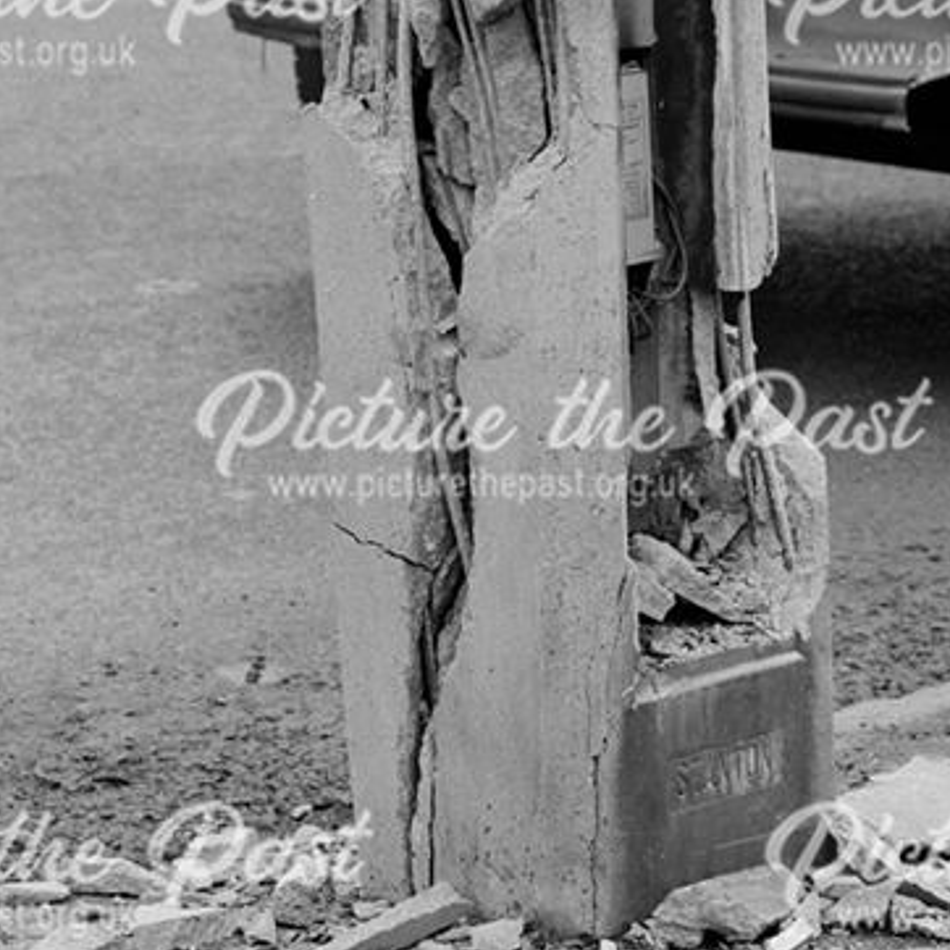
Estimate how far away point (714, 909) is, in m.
3.466
